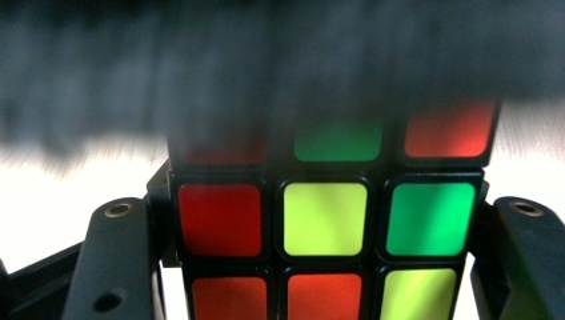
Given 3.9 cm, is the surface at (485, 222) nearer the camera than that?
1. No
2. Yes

1

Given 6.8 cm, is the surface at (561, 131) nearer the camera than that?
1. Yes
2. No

2

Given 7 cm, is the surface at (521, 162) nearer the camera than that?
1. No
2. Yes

1

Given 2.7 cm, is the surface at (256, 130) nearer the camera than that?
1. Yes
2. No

2

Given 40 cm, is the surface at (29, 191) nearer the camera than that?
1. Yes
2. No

1

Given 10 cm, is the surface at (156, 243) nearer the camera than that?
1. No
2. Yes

2

